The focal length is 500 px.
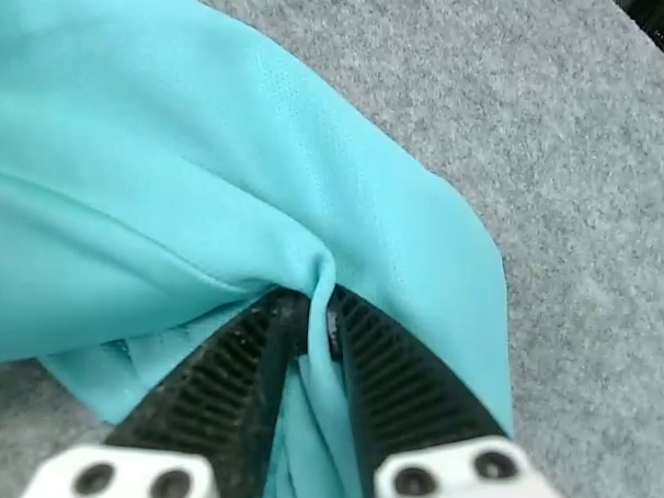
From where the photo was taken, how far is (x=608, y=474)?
0.180m

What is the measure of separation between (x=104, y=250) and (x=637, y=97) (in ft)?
0.711

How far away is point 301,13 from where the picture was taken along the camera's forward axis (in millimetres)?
177

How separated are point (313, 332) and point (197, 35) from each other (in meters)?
0.089

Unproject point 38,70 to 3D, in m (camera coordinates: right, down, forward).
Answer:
(-0.078, -0.048, 0.132)

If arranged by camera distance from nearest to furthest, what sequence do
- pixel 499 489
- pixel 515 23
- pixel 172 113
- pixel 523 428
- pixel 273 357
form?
1. pixel 499 489
2. pixel 273 357
3. pixel 172 113
4. pixel 523 428
5. pixel 515 23

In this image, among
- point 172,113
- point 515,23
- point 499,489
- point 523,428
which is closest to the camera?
point 499,489

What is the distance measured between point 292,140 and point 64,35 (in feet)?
0.220

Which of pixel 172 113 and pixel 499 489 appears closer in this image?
pixel 499 489

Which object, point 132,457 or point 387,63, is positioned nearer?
point 132,457

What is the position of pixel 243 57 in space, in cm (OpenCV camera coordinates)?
(-2.5, -5.4, 14.1)

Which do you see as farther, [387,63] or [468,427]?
[387,63]

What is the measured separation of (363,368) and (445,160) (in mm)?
103

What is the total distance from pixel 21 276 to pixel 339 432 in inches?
3.37

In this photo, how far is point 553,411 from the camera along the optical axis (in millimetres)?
178

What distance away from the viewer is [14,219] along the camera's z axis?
12.0 centimetres

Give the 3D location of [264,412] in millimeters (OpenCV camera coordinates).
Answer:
(-13, 33, 100)

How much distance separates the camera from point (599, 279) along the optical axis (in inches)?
7.57

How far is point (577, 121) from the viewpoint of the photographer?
0.665ft

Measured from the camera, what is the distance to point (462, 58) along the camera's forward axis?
0.634 feet

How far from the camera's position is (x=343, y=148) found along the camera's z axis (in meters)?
0.140

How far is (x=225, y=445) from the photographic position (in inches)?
3.36

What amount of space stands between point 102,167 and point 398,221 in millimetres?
79
